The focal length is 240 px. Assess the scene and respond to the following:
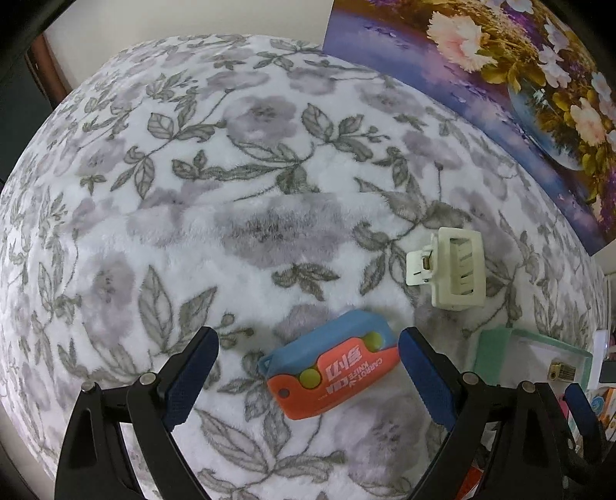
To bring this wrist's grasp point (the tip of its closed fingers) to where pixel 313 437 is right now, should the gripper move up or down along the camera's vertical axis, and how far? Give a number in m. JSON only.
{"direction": "down", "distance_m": 0.067}

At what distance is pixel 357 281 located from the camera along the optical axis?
0.456 feet

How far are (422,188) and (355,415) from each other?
168 mm

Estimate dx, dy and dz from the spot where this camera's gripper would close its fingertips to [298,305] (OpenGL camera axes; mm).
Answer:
(-4, 12, -2)

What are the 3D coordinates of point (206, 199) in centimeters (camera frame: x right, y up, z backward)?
(-6.7, 4.3, -14.3)

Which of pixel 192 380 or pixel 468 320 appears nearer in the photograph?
pixel 192 380

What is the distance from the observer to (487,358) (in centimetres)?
11.8

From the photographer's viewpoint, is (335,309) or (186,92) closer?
(335,309)

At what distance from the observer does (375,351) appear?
0.110 m

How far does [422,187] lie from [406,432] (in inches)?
7.04

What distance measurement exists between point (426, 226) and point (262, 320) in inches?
4.97

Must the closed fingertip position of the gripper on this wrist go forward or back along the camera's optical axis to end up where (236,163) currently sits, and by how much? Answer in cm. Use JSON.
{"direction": "forward", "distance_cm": 2.2}

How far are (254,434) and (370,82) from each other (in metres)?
0.328

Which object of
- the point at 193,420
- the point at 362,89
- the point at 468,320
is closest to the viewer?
the point at 193,420

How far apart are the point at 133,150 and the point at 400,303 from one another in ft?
0.813

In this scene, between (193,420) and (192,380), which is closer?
(192,380)

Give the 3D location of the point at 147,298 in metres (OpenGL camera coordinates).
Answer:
(-0.100, -0.021, -0.122)

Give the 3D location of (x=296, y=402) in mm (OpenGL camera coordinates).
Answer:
(-5, -66, -100)

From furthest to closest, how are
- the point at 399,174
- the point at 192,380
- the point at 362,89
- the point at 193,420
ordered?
the point at 362,89
the point at 399,174
the point at 193,420
the point at 192,380

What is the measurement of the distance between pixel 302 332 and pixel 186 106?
22.4cm

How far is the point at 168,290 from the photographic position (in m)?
0.126

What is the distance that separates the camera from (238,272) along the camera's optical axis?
0.134 meters

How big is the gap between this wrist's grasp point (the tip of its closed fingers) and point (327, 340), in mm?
22

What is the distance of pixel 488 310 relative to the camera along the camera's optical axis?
0.466ft

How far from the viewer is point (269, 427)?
0.112 m

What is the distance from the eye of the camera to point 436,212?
145 mm

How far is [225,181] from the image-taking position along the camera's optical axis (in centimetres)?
14.8
